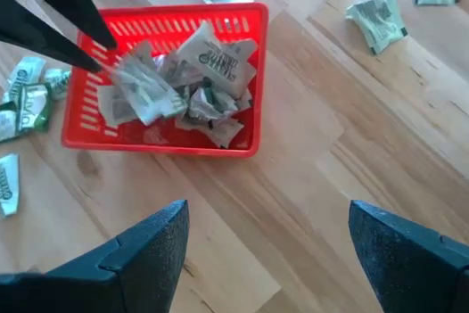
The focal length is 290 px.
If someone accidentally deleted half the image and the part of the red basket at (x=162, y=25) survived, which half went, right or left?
right
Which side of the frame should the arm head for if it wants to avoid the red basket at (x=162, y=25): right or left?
right
